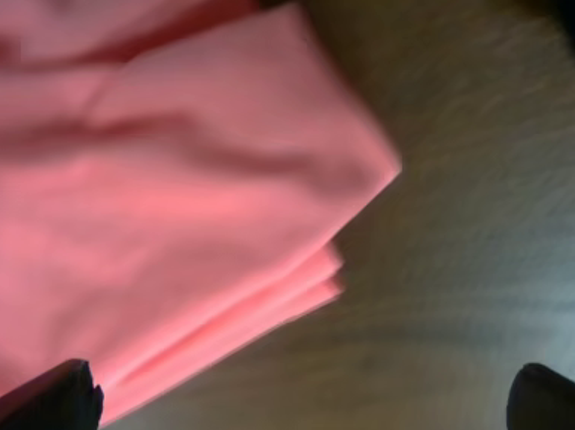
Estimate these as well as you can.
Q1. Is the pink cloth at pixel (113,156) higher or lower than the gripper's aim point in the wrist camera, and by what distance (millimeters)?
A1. 19 up

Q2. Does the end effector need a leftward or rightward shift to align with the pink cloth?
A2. left

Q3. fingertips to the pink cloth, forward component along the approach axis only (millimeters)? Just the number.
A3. 84

